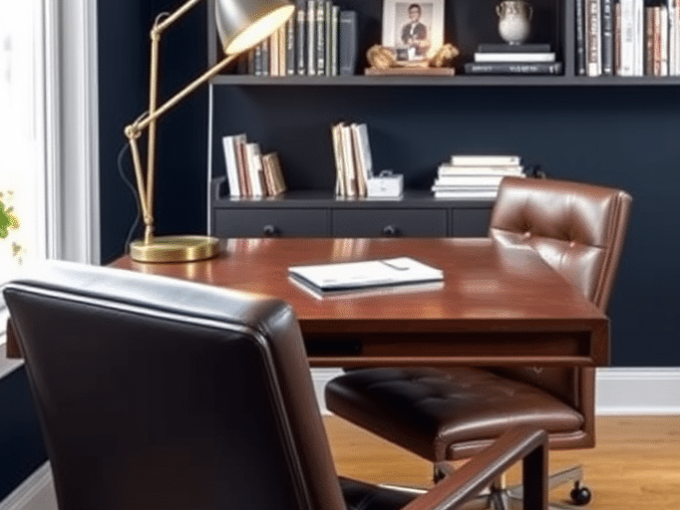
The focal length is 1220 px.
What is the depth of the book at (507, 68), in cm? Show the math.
Edge pixels: (463, 69), (562, 68)
True span ≈ 30.2 cm
Span in the image = sqrt((562 - 463)^2 + (69 - 68)^2) = 99 px
Depth = focal length * true span / span in the image = 1220 * 30.2 / 99 = 372.2 cm
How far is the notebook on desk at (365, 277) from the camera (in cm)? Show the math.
Edge pixels: (295, 281), (437, 268)
True span ≈ 27.7 cm
Span in the image = sqrt((437 - 295)^2 + (281 - 268)^2) = 143 px
Depth = focal length * true span / span in the image = 1220 * 27.7 / 143 = 236.3 cm
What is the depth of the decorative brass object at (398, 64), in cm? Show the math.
Edge pixels: (366, 57), (457, 59)
True span ≈ 28.3 cm
Span in the image = sqrt((457 - 366)^2 + (59 - 57)^2) = 91 px
Depth = focal length * true span / span in the image = 1220 * 28.3 / 91 = 379.4 cm
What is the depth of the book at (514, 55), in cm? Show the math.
Edge pixels: (473, 57), (556, 56)
True span ≈ 25.4 cm
Span in the image = sqrt((556 - 473)^2 + (57 - 56)^2) = 83 px
Depth = focal length * true span / span in the image = 1220 * 25.4 / 83 = 373.3 cm
